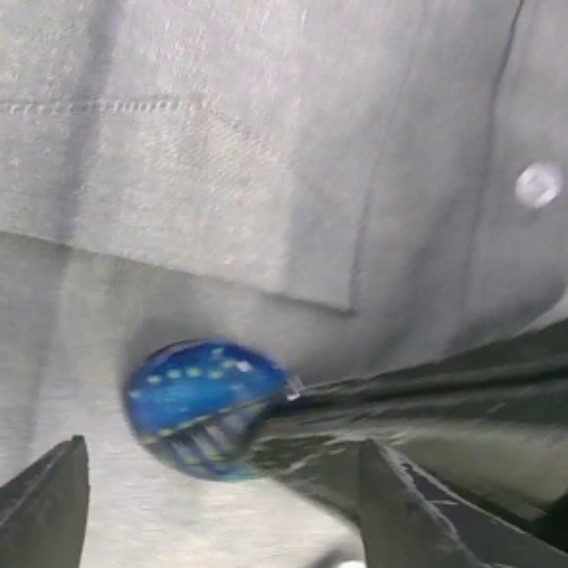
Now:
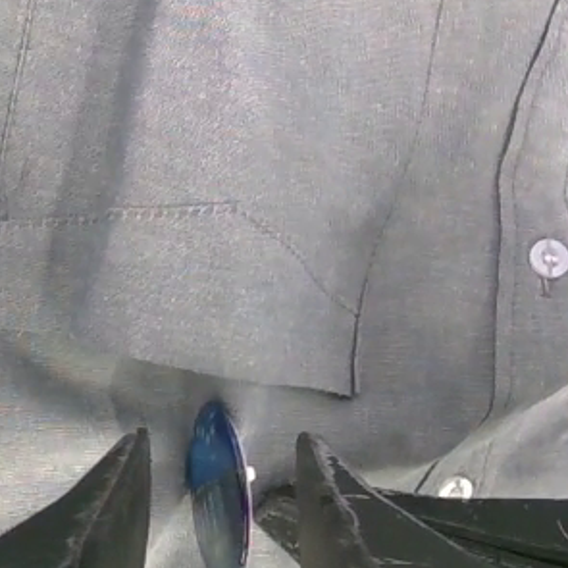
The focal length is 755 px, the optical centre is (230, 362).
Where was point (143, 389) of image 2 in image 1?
[112, 297]
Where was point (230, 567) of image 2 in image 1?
moved
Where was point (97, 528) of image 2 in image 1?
on the gripper
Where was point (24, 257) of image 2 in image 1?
out of view
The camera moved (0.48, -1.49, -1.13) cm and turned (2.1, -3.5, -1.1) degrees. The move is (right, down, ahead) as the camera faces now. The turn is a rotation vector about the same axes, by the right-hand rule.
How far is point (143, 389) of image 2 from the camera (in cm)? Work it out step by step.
Same point in image 1: (112, 297)
Lens distortion: small
Without the rotation = (112, 297) rotated by (-2.1, 3.5, 1.1) degrees = (160, 323)
Parallax in y = 323 - 389 = -66 px
Pixels from centre = 323 - 362 = -39 px
Depth = (focal length × move down - pixels from centre × move ahead) / parallax = (755 × (-1.49) - (-39) × (-1.13)) / (-66) = (-1124.95 - 44.07) / (-66) = -1169.02 / (-66) = 17.7 cm
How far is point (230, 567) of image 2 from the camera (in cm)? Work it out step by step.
Same point in image 1: it moved, so can't triangulate
Depth ≈ 17.4 cm
